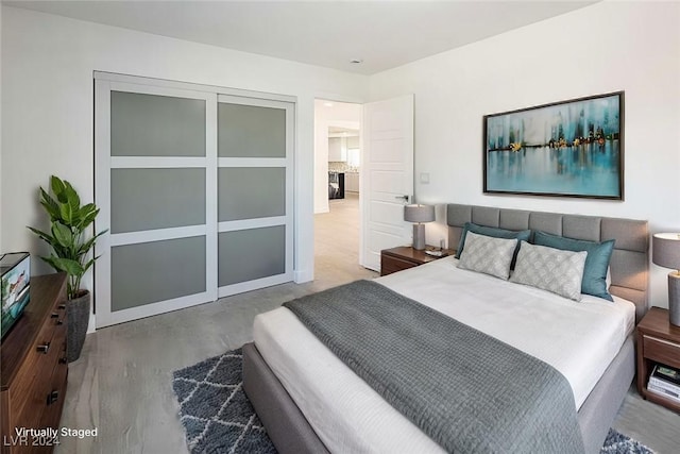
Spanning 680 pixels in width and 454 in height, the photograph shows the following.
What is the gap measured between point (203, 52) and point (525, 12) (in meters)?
2.86

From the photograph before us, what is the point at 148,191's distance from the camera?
3463 millimetres

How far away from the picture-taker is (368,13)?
2.92m

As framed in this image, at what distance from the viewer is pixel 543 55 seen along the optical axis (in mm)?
3066

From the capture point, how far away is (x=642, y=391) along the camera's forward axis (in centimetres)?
225

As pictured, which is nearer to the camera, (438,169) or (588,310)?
(588,310)

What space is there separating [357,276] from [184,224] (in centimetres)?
220

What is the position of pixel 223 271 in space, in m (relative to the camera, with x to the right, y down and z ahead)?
(-1.26, 0.48, 4.02)

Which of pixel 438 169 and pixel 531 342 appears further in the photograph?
pixel 438 169

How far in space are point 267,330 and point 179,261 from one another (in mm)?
2033

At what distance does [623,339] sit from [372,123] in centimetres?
346

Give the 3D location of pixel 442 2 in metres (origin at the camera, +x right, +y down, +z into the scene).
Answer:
(0.76, -1.66, 2.74)

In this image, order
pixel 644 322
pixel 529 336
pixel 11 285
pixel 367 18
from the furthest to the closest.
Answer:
pixel 367 18 → pixel 644 322 → pixel 529 336 → pixel 11 285

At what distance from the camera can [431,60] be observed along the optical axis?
159 inches

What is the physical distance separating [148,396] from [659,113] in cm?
380

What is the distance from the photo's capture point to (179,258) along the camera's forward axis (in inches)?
146

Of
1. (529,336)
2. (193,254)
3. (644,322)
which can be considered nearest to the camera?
(529,336)

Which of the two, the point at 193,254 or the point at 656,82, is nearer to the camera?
the point at 656,82

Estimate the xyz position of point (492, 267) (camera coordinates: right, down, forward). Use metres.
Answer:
(1.19, 0.31, 2.90)

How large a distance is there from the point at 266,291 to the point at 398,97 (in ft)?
8.99

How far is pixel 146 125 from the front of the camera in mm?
3395

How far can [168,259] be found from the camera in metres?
3.64

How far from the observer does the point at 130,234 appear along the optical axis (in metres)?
3.40
